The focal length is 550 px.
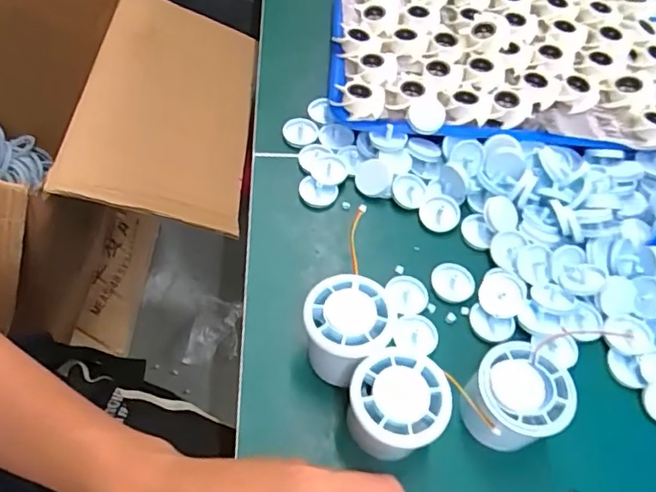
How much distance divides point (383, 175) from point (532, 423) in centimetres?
22.2

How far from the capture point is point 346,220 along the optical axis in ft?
1.49

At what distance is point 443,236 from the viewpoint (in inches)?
17.51

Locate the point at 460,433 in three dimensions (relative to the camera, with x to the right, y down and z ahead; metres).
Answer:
(0.086, 0.123, 0.366)

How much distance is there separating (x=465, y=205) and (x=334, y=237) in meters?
0.11

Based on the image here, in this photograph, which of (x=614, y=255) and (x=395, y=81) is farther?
(x=395, y=81)

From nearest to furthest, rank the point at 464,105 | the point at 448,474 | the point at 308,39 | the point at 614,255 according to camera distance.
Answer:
the point at 448,474
the point at 614,255
the point at 464,105
the point at 308,39

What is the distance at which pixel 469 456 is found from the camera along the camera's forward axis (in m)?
0.36

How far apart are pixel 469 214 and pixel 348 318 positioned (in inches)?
7.02

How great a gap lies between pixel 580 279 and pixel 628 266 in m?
0.04

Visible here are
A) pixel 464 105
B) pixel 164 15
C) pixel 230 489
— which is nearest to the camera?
pixel 230 489

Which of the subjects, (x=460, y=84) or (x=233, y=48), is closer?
(x=460, y=84)

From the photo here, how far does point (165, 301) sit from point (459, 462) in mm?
917

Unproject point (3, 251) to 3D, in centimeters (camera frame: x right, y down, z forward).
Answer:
(-29.0, 0.5, 47.3)

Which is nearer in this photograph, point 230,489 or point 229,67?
point 230,489

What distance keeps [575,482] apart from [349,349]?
0.553 feet

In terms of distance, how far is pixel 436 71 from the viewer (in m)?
0.50

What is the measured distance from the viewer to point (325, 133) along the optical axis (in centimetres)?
49.9

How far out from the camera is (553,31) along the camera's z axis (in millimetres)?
546

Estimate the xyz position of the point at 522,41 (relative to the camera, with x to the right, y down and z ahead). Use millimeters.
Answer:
(183, -193, 534)

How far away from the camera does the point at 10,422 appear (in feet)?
1.02

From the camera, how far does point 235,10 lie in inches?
37.42

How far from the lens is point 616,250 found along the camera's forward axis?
42.6 cm
